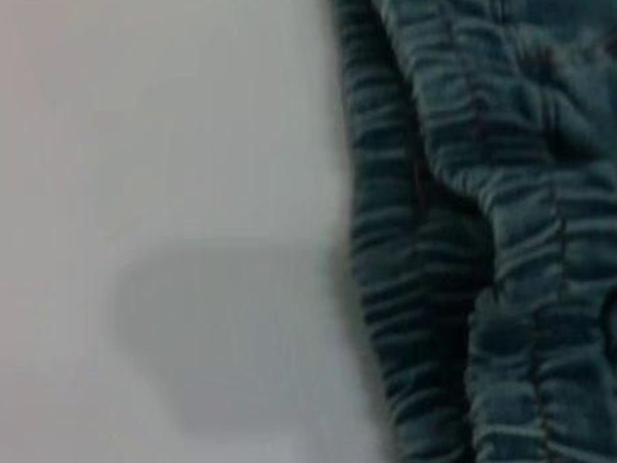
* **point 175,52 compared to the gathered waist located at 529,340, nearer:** the gathered waist located at 529,340
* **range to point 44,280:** 8.5 inches
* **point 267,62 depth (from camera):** 9.8 inches
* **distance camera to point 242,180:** 9.1 inches
